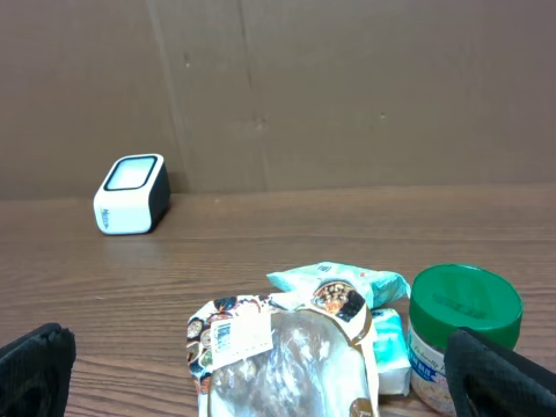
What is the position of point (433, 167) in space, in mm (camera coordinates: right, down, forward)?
(240, -64, 586)

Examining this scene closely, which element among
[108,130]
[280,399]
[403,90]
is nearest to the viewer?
[280,399]

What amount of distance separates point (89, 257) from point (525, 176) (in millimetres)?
644

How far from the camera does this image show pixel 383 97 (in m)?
0.555

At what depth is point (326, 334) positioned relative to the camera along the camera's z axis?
0.272 meters

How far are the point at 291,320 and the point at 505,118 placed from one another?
1.488 ft

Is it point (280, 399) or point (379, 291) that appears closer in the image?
point (280, 399)

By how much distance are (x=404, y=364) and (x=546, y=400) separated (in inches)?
8.60

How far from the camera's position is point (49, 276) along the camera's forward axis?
0.485 m

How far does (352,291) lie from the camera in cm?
29.7

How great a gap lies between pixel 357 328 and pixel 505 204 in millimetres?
356

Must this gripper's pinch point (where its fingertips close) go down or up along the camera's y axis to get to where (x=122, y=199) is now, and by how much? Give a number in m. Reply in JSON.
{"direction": "up", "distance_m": 0.047}

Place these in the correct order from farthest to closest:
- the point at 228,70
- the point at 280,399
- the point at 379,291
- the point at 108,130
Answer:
the point at 108,130 → the point at 228,70 → the point at 379,291 → the point at 280,399

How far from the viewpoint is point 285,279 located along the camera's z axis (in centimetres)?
35.4

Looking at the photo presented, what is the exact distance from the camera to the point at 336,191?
62.3cm

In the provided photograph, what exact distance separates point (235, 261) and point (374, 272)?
192 millimetres

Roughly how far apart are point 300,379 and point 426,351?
8.5cm

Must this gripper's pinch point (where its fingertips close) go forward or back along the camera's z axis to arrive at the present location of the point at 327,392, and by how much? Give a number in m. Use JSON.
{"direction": "forward", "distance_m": 0.143}

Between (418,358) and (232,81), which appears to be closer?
(418,358)

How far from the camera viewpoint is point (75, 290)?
45.1 cm

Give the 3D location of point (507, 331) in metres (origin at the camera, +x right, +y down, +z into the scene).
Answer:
(0.134, 0.072, 0.221)

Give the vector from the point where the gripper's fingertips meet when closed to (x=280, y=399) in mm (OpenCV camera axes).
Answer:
(5, 89, 148)

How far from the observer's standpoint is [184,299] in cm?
41.0

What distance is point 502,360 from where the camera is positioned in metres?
0.076

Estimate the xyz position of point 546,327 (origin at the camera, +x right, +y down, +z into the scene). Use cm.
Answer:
(22.6, 10.0, 32.2)

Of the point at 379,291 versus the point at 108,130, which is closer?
the point at 379,291

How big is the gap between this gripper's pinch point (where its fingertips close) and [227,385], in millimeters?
189
